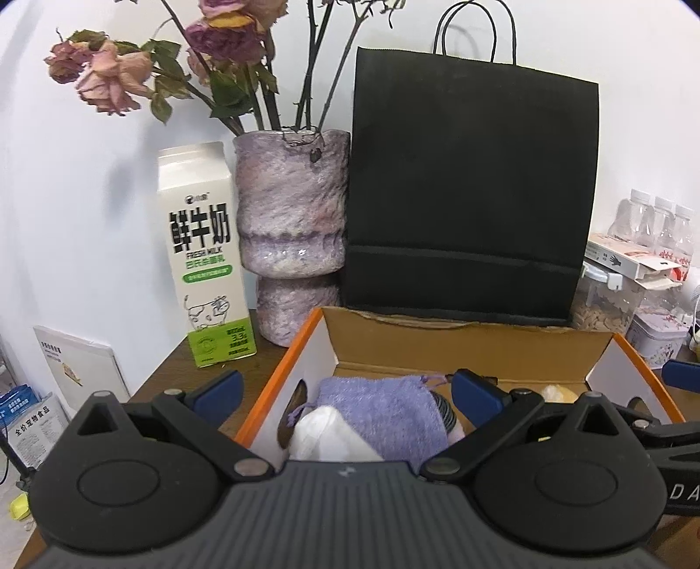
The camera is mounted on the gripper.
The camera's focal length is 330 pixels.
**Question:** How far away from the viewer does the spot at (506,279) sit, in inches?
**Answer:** about 11.9 in

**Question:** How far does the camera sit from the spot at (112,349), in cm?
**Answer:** about 58.9 cm

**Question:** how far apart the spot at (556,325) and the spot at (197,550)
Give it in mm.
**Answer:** about 365 mm

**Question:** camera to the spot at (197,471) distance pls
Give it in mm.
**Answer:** about 53 mm

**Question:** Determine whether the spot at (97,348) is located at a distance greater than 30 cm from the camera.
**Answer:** yes

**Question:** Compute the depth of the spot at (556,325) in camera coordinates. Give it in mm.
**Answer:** about 300 mm

